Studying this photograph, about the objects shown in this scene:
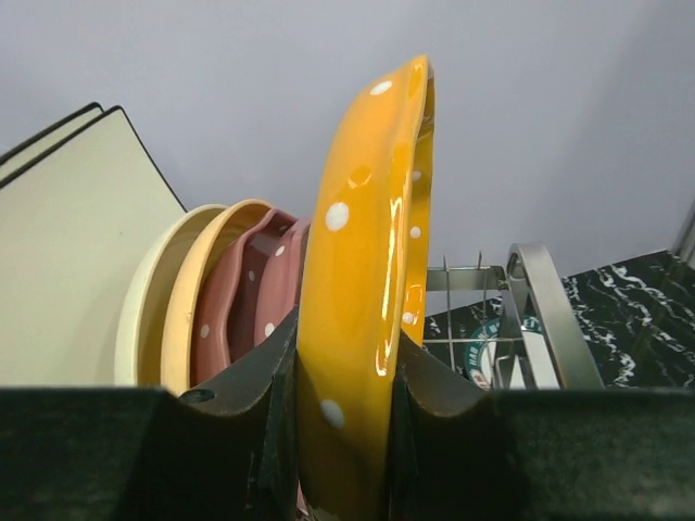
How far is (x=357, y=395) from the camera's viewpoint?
0.092 m

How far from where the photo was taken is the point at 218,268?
0.692 feet

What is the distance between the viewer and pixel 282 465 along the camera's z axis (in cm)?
7.9

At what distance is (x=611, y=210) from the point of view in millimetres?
750

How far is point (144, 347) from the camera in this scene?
19.6 cm

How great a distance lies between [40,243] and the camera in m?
0.229

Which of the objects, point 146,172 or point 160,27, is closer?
point 146,172

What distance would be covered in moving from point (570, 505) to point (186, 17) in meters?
0.519

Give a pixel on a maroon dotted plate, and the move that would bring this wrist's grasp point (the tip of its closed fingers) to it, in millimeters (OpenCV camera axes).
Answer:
(249, 293), offset (-48, -5, 62)

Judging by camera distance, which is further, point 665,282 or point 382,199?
point 665,282

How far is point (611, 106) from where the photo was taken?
2.018 feet

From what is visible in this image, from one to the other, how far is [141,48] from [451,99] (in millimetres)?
369

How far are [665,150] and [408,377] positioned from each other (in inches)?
32.20

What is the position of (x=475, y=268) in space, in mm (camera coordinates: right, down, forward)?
(111, 4, 371)

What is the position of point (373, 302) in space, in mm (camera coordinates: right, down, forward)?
(5, 8, 94)

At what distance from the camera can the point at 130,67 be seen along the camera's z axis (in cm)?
44.7

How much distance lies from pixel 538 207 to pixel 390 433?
2.288 ft

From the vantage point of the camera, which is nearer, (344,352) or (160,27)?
(344,352)
